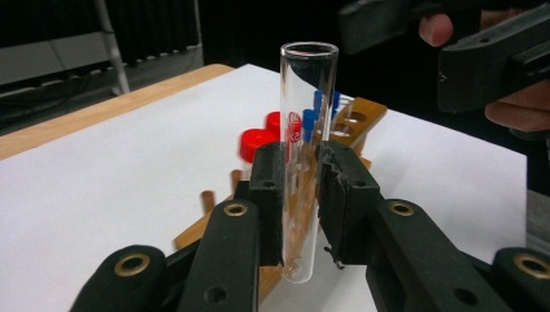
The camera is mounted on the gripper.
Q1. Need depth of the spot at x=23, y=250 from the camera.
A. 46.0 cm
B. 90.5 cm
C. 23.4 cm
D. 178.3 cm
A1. C.

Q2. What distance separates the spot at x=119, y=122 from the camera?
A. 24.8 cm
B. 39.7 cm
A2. B.

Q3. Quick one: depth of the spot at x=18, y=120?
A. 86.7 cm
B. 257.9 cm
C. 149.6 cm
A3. C.

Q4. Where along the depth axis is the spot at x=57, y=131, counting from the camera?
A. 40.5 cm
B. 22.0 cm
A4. A.

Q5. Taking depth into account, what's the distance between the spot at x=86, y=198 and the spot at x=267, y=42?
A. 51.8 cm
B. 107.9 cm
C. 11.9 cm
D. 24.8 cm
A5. B.

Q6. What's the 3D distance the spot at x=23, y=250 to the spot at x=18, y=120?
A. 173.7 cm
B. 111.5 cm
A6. A.

